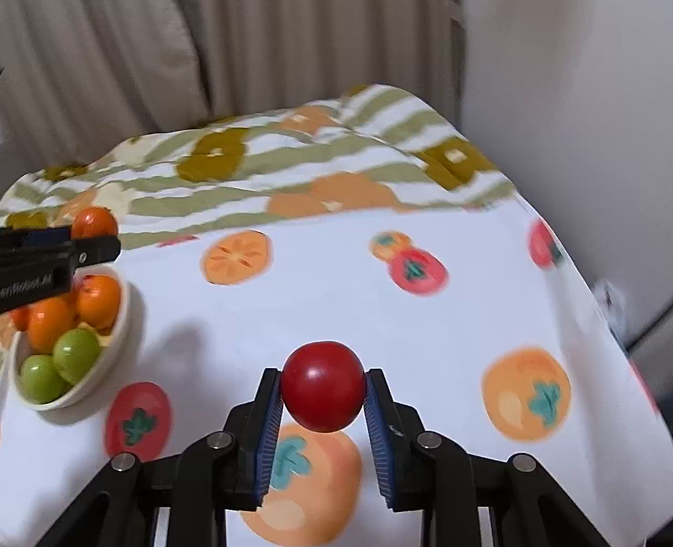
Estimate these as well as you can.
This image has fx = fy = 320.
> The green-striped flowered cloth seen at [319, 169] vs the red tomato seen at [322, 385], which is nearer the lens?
the red tomato
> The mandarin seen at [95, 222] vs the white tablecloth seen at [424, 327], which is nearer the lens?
the mandarin
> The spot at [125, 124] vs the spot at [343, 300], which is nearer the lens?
the spot at [343, 300]
